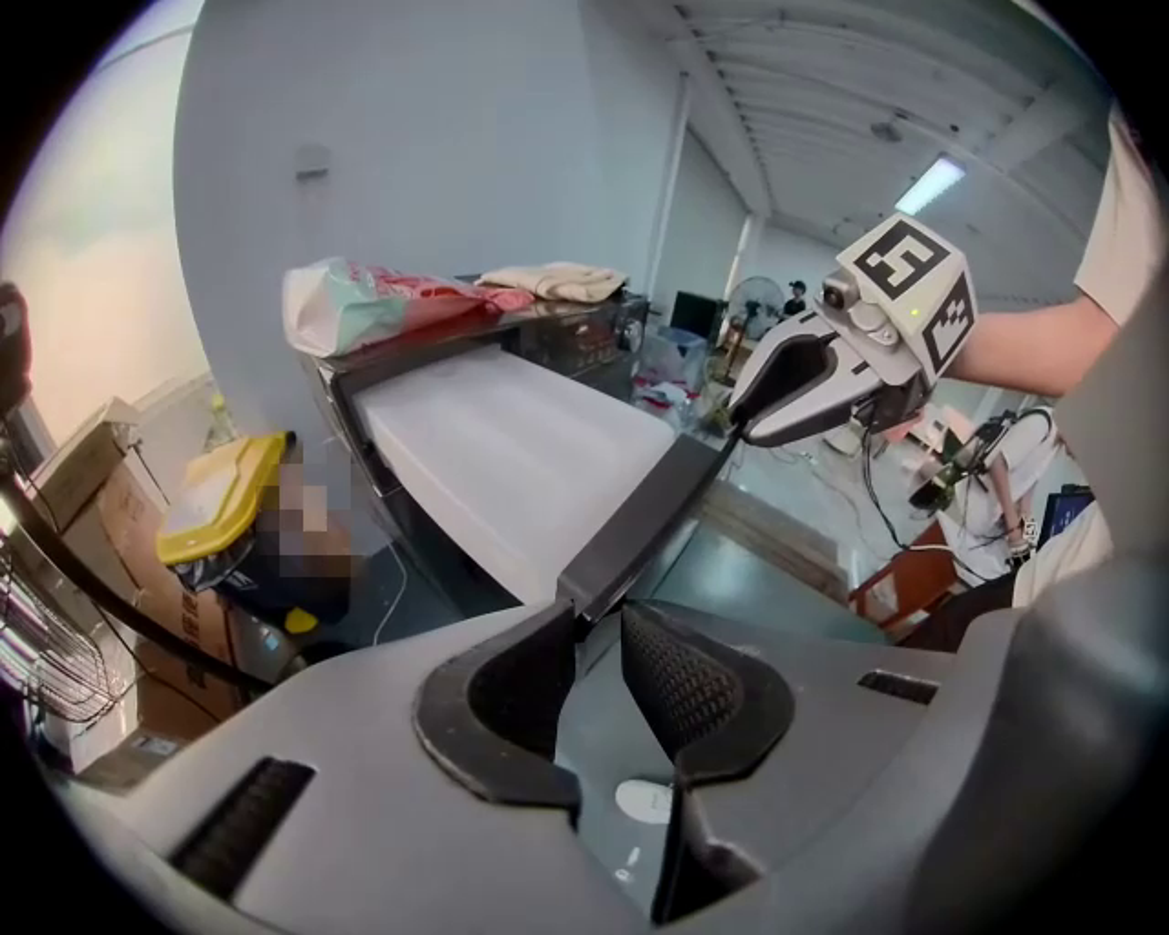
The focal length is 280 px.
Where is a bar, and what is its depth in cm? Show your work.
Location: (638, 521)
Edges: (620, 506), (663, 543)
Span in pixels = √((663 - 620)² + (543 - 506)²) = 57 px
True span ≈ 3.0 cm
Depth = focal length · true span / span in pixels = 280 · 3.0 / 57 = 14.7 cm
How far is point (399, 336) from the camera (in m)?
0.225
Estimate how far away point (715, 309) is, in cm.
215.4
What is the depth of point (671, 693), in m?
0.074
